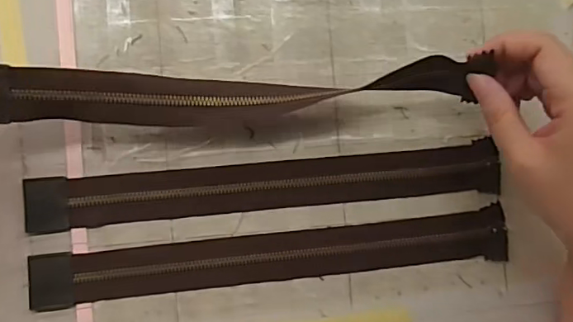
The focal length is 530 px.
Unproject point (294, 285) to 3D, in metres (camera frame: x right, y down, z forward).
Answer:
(0.005, 0.085, 0.359)

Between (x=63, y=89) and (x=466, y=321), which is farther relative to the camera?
(x=466, y=321)

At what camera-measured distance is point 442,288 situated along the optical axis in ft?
1.219

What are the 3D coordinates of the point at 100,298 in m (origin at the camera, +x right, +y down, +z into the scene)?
(-0.122, 0.090, 0.345)

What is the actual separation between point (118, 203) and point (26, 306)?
8.8 cm

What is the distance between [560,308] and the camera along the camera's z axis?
36.6 cm

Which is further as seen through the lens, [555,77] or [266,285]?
[266,285]

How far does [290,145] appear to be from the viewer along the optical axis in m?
0.365

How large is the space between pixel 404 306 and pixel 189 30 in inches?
9.53

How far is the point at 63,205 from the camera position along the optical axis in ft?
1.120

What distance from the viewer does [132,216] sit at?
35.2 cm

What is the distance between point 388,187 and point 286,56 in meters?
0.117

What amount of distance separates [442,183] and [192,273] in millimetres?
186

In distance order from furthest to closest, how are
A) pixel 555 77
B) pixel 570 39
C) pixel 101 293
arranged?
pixel 570 39
pixel 101 293
pixel 555 77

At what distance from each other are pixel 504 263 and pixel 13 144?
13.56 inches

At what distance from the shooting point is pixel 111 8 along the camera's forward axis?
0.354m

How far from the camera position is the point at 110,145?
35.3 cm

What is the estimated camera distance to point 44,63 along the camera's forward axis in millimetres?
347

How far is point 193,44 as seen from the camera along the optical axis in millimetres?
360

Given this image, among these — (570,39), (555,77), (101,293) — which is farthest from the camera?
(570,39)

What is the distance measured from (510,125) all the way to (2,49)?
0.322 m

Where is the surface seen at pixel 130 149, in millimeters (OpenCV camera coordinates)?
(-105, -7, 354)

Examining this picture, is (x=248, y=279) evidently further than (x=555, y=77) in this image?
Yes
